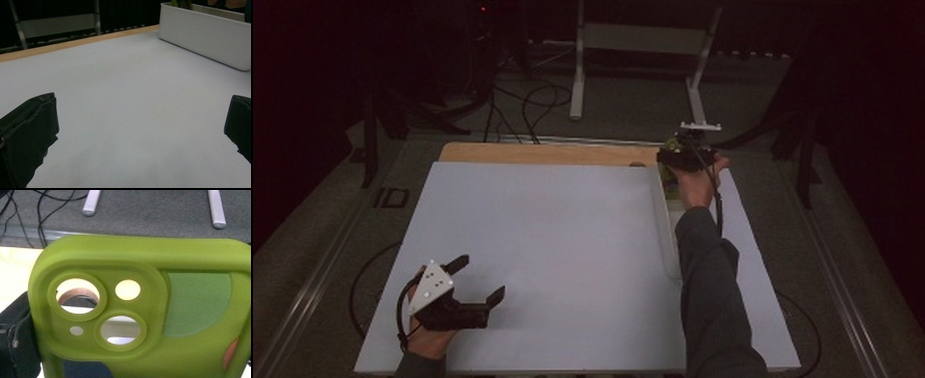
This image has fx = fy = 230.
Q1. Give me the range from the camera to the green phone case near <154, 328>. (in inches)
A1. 3 inches

Q2. How far away does pixel <84, 327> sit from the point where this was shot, in inches?
A2. 3 inches

Q3. Need depth of pixel <229, 232> from the camera. (in inches)
A3. 52 inches

Q4. How much distance separates the camera from pixel <177, 270>, in inches?
A4. 3 inches

